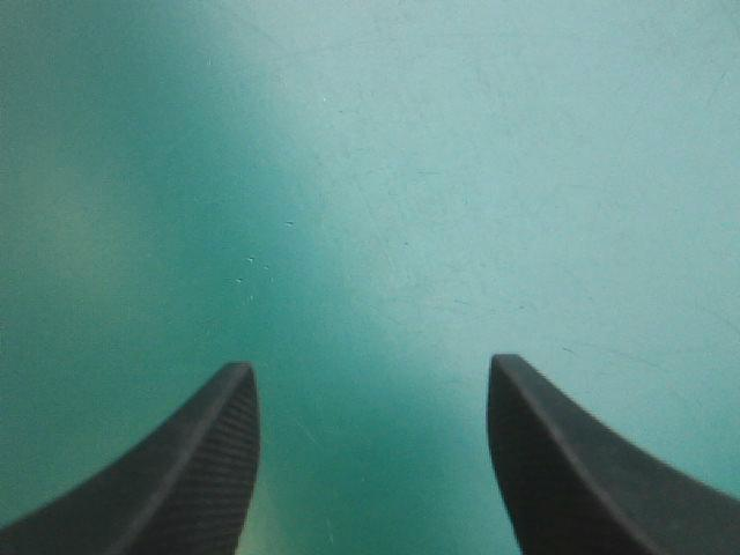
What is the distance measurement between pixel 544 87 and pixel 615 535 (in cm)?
30.7

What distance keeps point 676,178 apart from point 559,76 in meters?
0.086

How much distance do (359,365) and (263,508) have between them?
85 mm

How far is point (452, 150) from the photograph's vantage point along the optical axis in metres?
0.327

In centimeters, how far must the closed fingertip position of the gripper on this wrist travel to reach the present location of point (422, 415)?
18.6

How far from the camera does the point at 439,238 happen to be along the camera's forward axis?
31.6 cm

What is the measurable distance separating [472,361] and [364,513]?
0.306ft

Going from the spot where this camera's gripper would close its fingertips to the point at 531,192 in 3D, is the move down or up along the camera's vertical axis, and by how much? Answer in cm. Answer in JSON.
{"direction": "up", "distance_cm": 6.3}

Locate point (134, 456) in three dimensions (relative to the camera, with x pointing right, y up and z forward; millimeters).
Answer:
(-33, -30, 83)

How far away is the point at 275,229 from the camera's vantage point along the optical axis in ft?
1.064

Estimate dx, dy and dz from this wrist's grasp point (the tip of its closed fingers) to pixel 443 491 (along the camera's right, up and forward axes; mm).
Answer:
(37, -90, 167)

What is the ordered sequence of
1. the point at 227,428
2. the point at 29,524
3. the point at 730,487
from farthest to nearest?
the point at 730,487 → the point at 227,428 → the point at 29,524

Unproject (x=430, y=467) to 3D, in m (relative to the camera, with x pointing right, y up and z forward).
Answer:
(0.033, -0.111, 0.290)

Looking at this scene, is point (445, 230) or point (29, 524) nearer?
point (29, 524)

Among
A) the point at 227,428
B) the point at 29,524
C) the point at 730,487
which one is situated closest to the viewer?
the point at 29,524

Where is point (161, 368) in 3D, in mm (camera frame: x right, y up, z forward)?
(-110, -65, 312)

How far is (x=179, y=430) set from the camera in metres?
0.089

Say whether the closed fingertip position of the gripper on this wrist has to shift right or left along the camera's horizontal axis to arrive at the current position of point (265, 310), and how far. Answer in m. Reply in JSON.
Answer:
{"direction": "left", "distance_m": 0.056}

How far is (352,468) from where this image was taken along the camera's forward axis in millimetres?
293

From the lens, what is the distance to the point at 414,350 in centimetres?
30.3

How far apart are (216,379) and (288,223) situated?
0.222 metres

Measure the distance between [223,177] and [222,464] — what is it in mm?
258

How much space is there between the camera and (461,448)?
0.291 metres

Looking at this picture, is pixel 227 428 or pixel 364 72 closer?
pixel 227 428

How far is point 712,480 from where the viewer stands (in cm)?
27.8

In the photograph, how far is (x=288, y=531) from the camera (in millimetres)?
288

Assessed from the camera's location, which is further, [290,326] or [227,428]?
[290,326]
